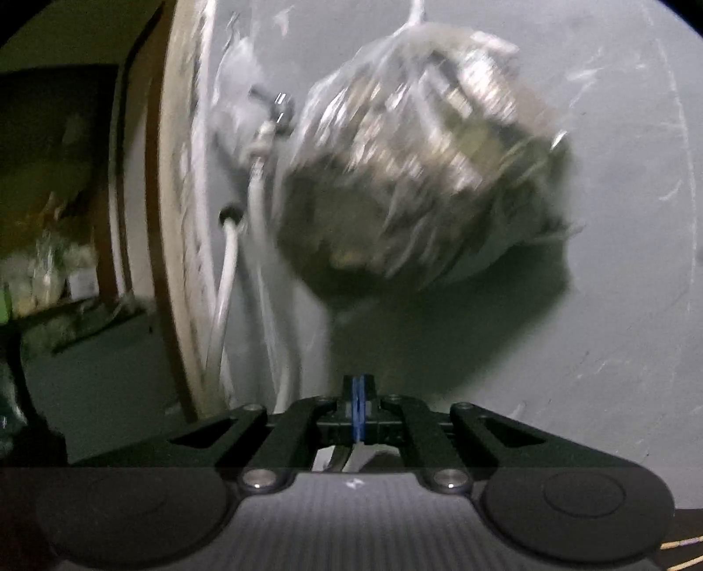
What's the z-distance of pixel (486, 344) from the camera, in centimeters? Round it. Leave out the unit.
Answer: 35
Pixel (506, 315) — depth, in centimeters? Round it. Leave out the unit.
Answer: 33
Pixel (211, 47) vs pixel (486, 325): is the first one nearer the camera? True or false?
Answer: false
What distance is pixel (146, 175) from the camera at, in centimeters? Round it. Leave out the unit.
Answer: 47
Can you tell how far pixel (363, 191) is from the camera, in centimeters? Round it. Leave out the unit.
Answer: 22
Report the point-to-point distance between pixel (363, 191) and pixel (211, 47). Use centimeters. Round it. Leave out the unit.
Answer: 49
